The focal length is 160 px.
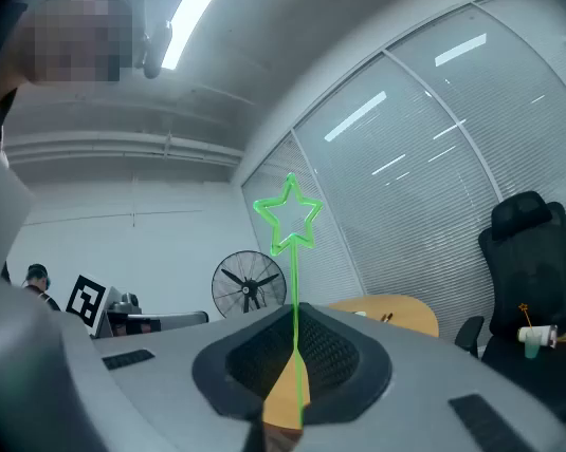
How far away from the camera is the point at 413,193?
819 mm

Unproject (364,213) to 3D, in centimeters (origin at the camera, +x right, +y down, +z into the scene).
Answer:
(59.4, -9.0, 107.9)

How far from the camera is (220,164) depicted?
2087mm

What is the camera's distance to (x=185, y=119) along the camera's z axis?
1893 millimetres

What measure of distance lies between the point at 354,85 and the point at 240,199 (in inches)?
73.46

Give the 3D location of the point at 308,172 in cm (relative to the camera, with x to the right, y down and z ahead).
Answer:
(22.7, -48.7, 139.6)

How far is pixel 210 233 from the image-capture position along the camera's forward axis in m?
1.893

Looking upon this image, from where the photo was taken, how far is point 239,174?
2.195m

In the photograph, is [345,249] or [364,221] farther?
[345,249]

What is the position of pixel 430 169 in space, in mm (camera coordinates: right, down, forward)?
(896, -352, 722)

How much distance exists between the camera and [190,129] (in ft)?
6.619

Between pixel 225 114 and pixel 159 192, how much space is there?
1483mm

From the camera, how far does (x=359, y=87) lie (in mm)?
952

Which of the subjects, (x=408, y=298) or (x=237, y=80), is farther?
(x=237, y=80)

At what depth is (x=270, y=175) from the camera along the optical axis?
1.769 meters

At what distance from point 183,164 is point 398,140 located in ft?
8.540

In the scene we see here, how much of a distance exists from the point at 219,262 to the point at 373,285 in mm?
1609

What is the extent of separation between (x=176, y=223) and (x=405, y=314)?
2.214m

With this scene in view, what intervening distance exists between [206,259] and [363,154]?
1868 mm

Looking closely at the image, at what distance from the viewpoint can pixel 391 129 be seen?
0.851m

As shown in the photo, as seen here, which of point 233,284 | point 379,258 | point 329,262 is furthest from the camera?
point 233,284

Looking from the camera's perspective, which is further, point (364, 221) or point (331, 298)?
point (331, 298)

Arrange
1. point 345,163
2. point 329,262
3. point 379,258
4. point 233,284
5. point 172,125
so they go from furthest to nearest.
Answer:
point 172,125
point 233,284
point 329,262
point 345,163
point 379,258
